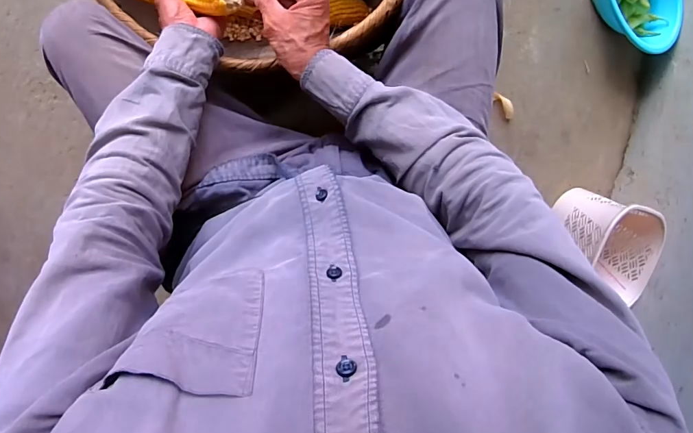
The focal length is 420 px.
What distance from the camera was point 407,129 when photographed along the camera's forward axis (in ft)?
1.305

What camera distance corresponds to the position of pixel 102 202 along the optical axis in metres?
0.313

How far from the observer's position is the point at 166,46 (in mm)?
393

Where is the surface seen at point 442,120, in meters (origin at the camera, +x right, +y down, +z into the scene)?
(0.097, -0.090, 0.403)

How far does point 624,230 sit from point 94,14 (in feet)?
4.273

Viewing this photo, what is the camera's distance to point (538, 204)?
34.3 centimetres

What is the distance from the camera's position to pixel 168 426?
17.4 centimetres

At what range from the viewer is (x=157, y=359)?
0.199 metres

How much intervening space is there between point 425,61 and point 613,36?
2.907 feet

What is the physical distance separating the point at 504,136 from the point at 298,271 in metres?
0.862

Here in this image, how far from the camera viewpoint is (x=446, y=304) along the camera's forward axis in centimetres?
23.9

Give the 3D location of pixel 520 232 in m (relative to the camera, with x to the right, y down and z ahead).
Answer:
(0.145, 0.017, 0.328)

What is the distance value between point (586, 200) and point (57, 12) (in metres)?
1.183

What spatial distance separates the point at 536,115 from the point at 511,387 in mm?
951

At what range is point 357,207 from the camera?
12.88 inches

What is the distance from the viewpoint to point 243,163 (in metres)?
0.459

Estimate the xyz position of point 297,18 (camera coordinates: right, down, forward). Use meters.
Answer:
(-0.043, -0.204, 0.403)
